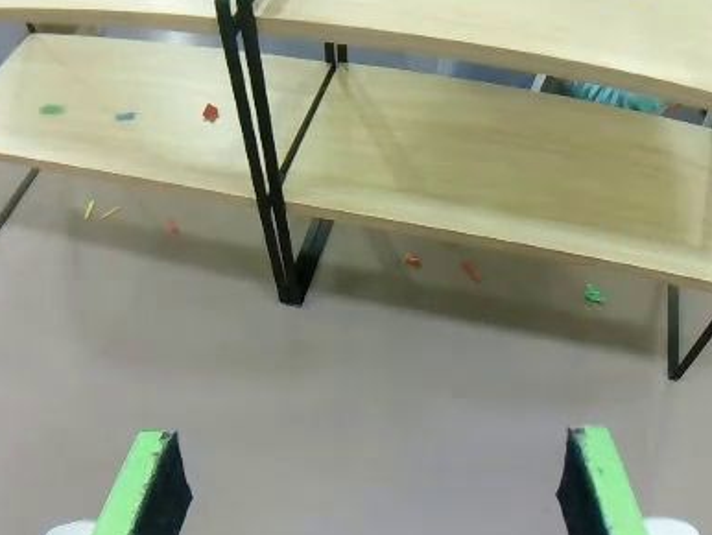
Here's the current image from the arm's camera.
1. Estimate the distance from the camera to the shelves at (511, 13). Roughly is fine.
40 centimetres
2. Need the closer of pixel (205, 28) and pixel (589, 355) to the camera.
pixel (205, 28)
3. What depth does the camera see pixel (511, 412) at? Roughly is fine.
61 centimetres
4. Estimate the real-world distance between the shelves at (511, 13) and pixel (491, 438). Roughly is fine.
37 centimetres
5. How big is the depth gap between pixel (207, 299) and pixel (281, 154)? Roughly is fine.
10 centimetres
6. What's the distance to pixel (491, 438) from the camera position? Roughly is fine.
59 centimetres
